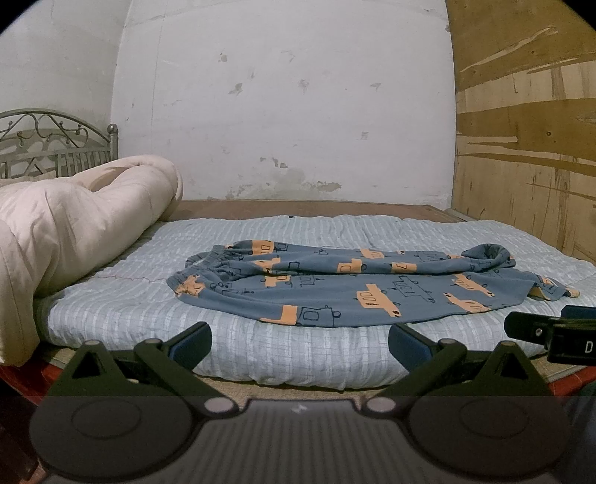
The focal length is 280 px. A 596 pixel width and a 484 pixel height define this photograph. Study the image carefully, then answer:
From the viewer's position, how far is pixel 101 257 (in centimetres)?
44.1

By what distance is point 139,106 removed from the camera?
1457 millimetres

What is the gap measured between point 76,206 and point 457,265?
2.333 feet

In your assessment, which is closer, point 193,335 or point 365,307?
point 193,335

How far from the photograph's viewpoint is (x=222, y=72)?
1394 millimetres

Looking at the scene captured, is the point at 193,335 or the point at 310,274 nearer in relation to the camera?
the point at 193,335

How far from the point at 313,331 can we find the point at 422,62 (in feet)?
6.050

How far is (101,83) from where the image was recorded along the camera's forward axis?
1.244 metres

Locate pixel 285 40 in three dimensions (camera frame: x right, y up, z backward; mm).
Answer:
(-95, 1336, -1316)

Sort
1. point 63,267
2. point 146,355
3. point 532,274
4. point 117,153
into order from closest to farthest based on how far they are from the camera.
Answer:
1. point 146,355
2. point 63,267
3. point 532,274
4. point 117,153

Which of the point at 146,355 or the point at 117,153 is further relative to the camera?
the point at 117,153

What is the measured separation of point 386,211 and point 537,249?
836mm

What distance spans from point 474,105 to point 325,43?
0.963 m

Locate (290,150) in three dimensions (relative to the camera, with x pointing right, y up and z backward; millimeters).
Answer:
(-62, 633, -1558)

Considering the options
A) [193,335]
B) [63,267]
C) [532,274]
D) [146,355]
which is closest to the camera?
[146,355]

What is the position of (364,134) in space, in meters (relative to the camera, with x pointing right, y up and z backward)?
(0.379, 0.734, -1.506)

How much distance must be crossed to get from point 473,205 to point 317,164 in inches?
37.39

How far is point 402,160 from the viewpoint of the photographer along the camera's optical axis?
1.544 meters

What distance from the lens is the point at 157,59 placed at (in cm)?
133.8

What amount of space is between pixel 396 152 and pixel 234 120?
999 mm

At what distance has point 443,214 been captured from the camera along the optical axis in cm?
130.3

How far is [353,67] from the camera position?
4.475ft

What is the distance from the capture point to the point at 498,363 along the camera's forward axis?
6.8cm
